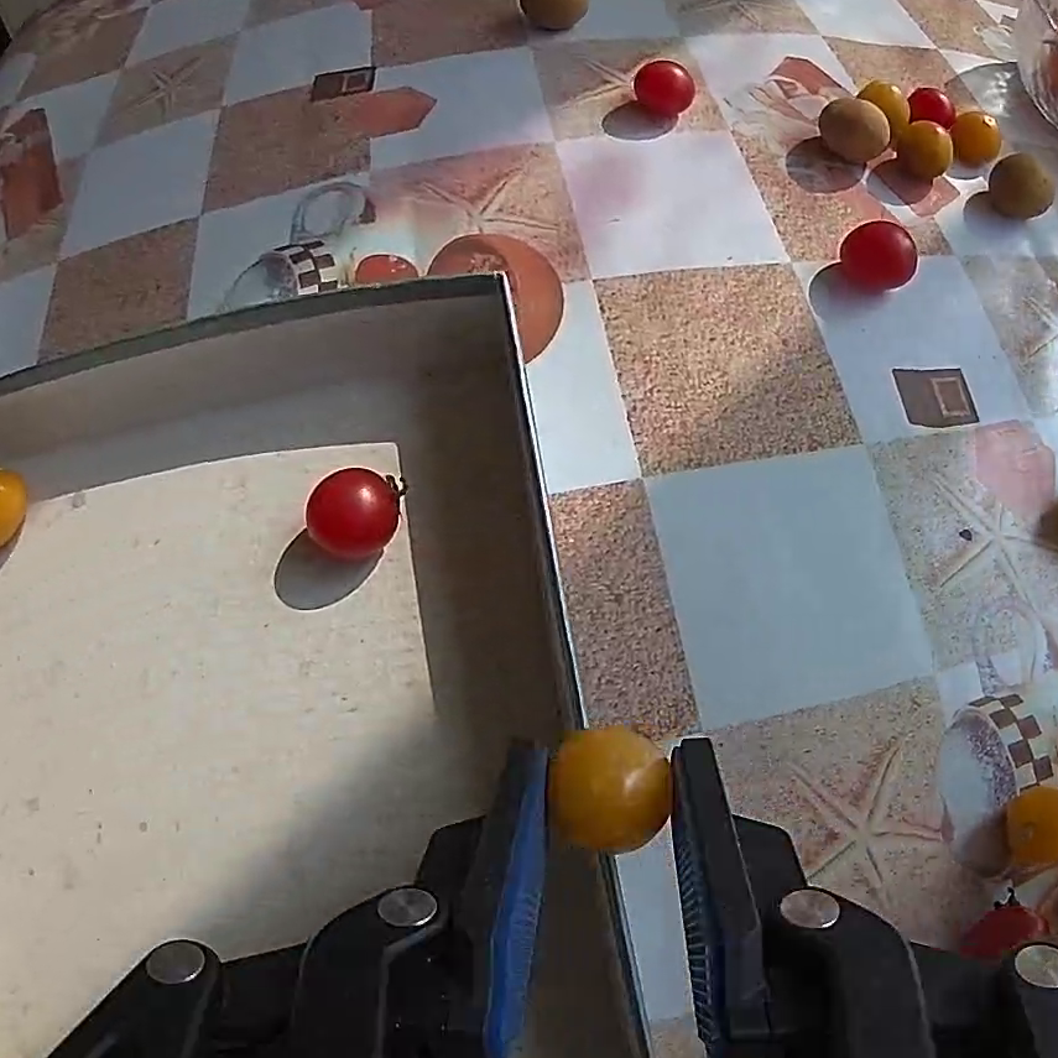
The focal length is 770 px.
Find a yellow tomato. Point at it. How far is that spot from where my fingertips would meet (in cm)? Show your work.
Where the fingertips would meet: pixel (609, 764), depth: about 13.1 cm
Yellow tomato: pixel (608, 788), depth: about 11.3 cm
Ahead = object depth - fingertip depth = 11.3 - 13.1 = -1.8 cm
Right of the fingertips: about 0.0 cm
Down from the fingertips: about -0.1 cm
Straight-line distance = sqrt(ahead^2 + right^2 + down^2) = sqrt((-1.8)^2 + 0.0^2 + (-0.1)^2) = 1.8 cm
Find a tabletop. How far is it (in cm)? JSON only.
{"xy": [766, 563], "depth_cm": 19.2}
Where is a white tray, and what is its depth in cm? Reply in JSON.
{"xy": [537, 514], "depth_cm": 16.3}
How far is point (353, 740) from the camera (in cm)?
16.8
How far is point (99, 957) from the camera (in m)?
0.143
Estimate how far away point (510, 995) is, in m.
0.074
